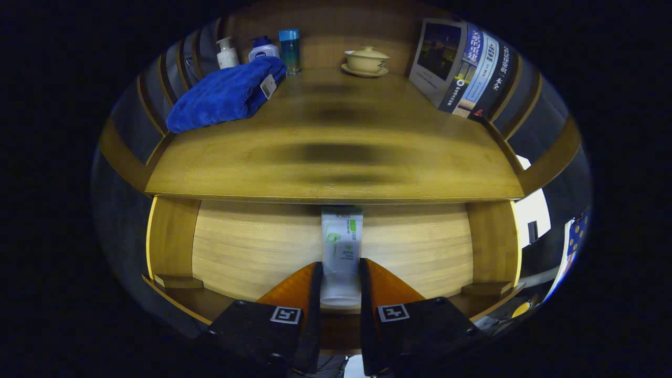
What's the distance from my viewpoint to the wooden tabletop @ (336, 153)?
Around 163 millimetres
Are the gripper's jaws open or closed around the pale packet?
Closed on the packet
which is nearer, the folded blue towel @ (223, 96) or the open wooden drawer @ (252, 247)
The folded blue towel
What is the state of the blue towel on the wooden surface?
It is folded.
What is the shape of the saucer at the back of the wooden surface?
The saucer is round.
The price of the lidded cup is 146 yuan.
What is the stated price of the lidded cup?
146 yuan
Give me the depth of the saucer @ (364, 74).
Around 249 millimetres
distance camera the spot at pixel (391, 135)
Around 178 millimetres
